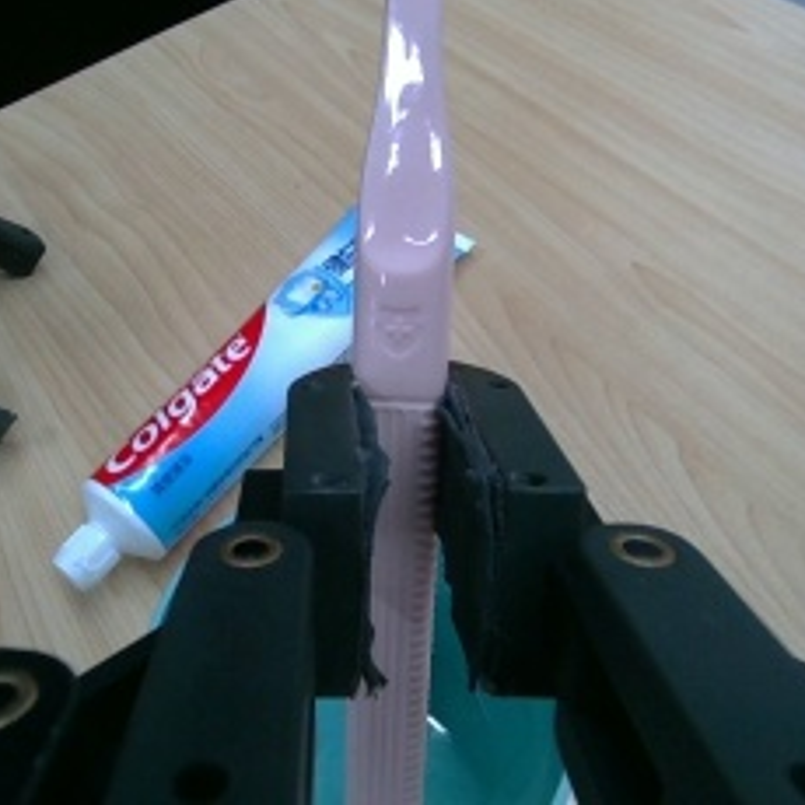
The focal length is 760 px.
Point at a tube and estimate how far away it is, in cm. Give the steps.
Location: (159, 481)
Endpoints: (193, 375), (265, 446)
Apparent span = √((265 − 193)² + (446 − 375)²) = 101 px
Real span ≈ 3.7 cm
Depth = focal length × real span / apparent span = 760 × 3.7 / 101 = 27.8 cm
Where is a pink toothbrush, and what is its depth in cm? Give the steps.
Location: (400, 299)
Endpoints: (358, 383), (442, 387)
Apparent span = √((442 − 358)² + (387 − 383)²) = 84 px
Real span ≈ 1.1 cm
Depth = focal length × real span / apparent span = 760 × 1.1 / 84 = 10.0 cm
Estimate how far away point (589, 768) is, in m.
0.069
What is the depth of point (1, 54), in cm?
69.4
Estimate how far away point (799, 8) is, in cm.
41.3
